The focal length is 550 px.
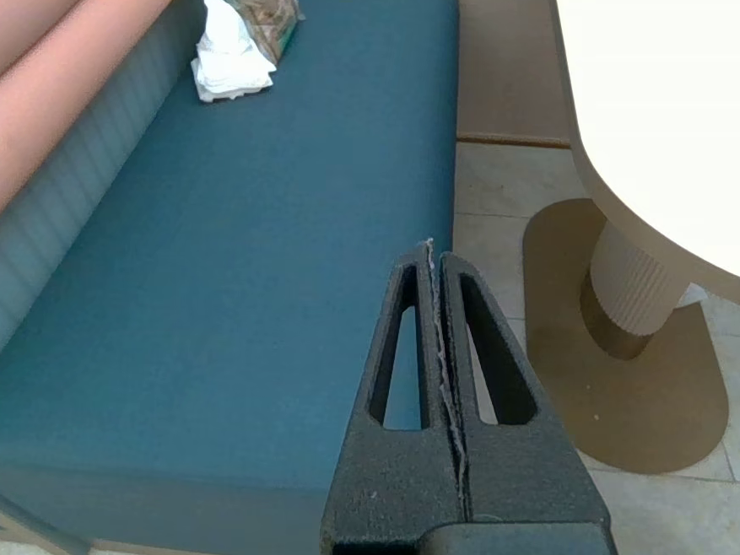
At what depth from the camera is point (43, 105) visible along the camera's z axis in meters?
0.646

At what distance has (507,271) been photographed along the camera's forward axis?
4.204 feet

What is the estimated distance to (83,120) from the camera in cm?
81.1

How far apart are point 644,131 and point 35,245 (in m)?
0.717

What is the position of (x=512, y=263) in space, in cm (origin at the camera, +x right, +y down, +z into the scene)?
(33.9, -3.3, 129.7)

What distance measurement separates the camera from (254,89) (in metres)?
1.025

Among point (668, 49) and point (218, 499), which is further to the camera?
point (218, 499)

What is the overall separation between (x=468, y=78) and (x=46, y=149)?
116.0 cm

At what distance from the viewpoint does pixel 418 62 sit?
3.553ft

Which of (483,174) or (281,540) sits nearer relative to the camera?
(281,540)

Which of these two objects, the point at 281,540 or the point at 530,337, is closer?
the point at 281,540

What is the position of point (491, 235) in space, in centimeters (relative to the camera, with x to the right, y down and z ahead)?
(30.3, -10.3, 136.0)

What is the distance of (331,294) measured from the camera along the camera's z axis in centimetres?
70.0

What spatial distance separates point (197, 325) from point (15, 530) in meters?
0.409

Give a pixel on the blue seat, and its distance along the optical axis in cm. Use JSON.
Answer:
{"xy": [244, 245], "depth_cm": 76.3}

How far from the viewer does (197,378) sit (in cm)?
62.7

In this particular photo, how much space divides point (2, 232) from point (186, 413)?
1.057ft

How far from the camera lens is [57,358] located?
65.4 cm
